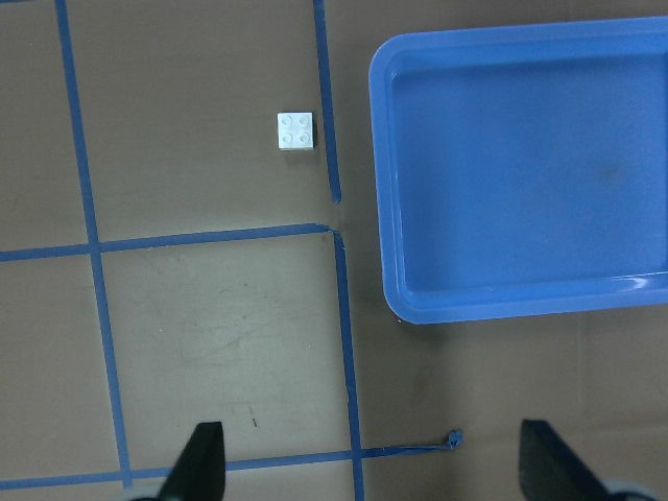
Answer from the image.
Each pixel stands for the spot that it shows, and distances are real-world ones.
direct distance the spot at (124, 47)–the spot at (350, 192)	25 cm
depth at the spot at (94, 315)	48 cm
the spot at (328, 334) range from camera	49 cm
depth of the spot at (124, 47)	46 cm
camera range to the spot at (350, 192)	48 cm
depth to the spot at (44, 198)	47 cm
